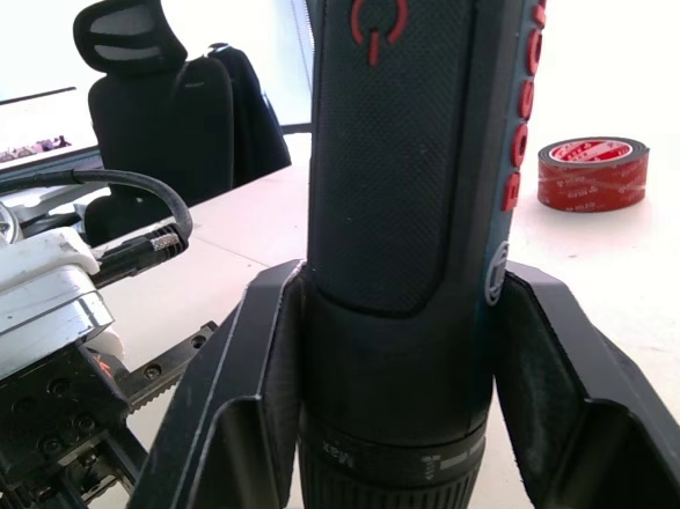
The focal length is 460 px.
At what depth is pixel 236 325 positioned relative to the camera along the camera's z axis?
0.231ft

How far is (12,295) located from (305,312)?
73 mm

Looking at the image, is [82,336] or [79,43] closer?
[82,336]

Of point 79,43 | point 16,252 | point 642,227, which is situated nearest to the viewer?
point 16,252

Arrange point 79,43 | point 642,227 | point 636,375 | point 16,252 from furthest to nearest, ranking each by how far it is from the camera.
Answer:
1. point 79,43
2. point 642,227
3. point 16,252
4. point 636,375

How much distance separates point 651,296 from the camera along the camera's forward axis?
0.294m

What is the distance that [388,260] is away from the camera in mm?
70

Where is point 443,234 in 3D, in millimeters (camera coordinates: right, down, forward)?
(15, -3, 67)

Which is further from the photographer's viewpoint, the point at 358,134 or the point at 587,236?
the point at 587,236

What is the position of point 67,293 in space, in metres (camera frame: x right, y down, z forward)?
(-0.065, 0.009, 0.109)

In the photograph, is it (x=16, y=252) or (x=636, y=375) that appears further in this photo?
(x=16, y=252)

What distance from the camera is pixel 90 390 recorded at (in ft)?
0.435

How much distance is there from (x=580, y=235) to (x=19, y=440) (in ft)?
1.321

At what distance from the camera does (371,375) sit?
76mm

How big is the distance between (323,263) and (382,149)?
21 millimetres

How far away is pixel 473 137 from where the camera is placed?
6.3cm

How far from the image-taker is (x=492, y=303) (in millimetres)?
77

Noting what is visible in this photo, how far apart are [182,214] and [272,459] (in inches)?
4.46

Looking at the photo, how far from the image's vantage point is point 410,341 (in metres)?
0.073

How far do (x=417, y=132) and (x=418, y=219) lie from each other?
0.012 m

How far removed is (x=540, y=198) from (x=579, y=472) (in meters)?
0.444

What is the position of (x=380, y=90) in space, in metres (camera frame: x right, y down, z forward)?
(0.006, -0.023, 0.064)

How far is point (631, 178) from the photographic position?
40.9cm
